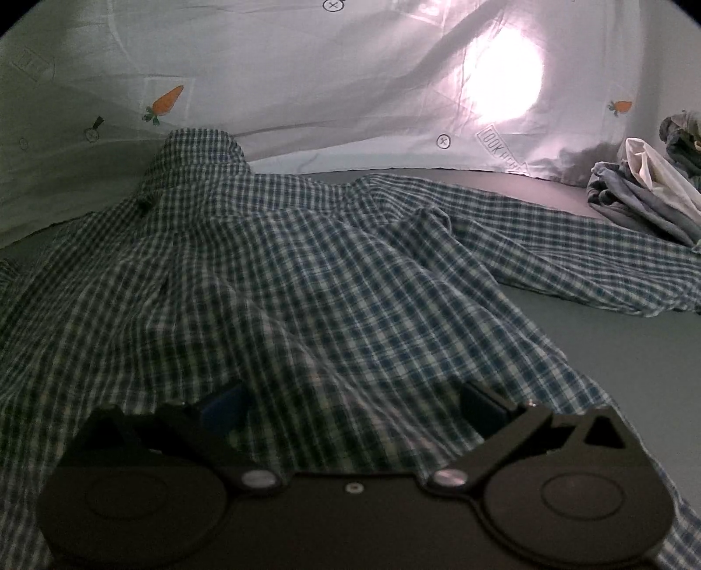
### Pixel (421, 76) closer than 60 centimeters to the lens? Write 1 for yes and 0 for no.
1

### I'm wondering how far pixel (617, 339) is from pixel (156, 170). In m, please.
Approximately 0.560 meters.

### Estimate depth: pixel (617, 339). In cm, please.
Approximately 17.7 centimeters.

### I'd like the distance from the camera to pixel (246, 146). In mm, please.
Approximately 412 millimeters.

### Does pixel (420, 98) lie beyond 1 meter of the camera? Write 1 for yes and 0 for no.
0

